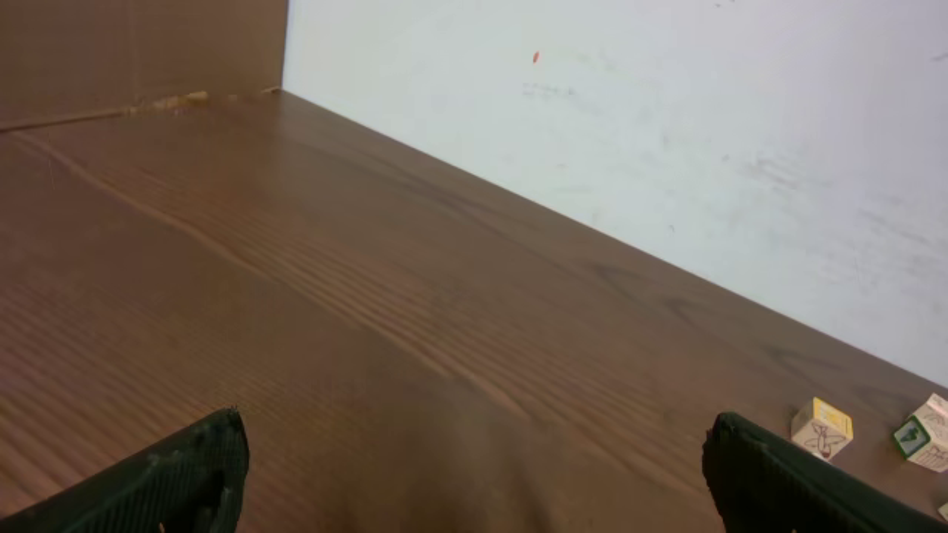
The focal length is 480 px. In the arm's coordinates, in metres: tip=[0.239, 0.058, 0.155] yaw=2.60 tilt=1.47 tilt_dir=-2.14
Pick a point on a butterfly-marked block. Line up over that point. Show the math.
Butterfly-marked block: at (821, 424)
Spot straight below the gripper: below the image
Error right in the image ~ 0.321 m
Error up in the image ~ 0.186 m
Image right, in the arm's axes = (cos(yaw), sin(yaw)) = (cos(2.60), sin(2.60)) = (-0.857, 0.516)
Image up, in the arm's axes = (-sin(yaw), cos(yaw)) = (-0.516, -0.857)
Move = error right * image right + error up * image up = 0.321 * (-0.857, 0.516) + 0.186 * (-0.516, -0.857) = (-0.371, 0.006) m
Goal = tip + move = (0.239, 0.058) + (-0.371, 0.006) = (-0.132, 0.064) m
Length of the move = sqrt((-0.371)**2 + 0.006**2) = 0.371 m
Lined up already (within 0.02 m)? 0.371 >= 0.02, so no
